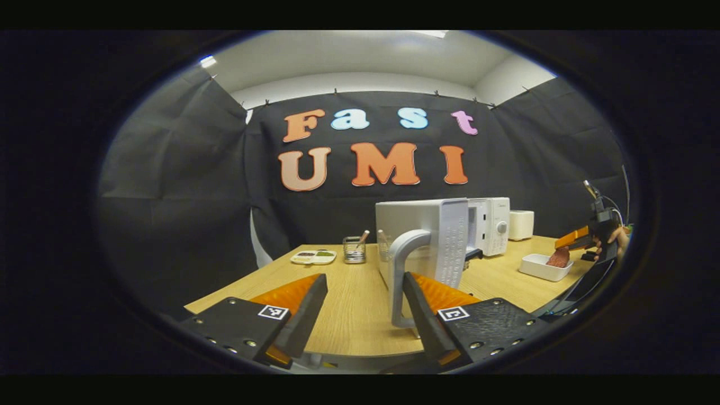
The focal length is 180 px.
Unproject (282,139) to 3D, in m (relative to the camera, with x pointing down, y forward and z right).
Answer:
(-0.534, 1.098, -0.547)

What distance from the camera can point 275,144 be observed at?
1096 mm

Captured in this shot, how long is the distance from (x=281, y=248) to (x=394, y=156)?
100.8 cm

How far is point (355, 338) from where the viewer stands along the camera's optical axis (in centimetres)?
20.6

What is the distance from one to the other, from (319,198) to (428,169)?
0.700m

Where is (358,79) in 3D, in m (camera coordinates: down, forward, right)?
(-1.505, 1.439, -0.020)

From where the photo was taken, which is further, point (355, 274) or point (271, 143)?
point (271, 143)

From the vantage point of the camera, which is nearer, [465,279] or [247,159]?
[465,279]

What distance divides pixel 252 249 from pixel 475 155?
1.706 meters

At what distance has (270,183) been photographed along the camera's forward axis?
110.5 cm

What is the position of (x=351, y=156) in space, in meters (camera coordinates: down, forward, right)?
(-0.337, 1.039, -0.055)

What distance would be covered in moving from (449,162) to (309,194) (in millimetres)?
909

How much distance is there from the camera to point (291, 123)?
1.100 m

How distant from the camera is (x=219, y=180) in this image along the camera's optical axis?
2.656 feet

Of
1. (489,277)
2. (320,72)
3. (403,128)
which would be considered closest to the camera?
(489,277)

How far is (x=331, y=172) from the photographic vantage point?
104.2cm

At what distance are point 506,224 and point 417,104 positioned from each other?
1093 millimetres

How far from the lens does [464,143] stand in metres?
1.025

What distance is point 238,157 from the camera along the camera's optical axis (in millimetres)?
1004

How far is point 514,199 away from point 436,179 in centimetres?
71.4

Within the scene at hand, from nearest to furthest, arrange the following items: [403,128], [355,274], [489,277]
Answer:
[489,277]
[355,274]
[403,128]

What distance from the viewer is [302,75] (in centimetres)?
142.0

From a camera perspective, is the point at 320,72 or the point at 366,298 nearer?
the point at 366,298
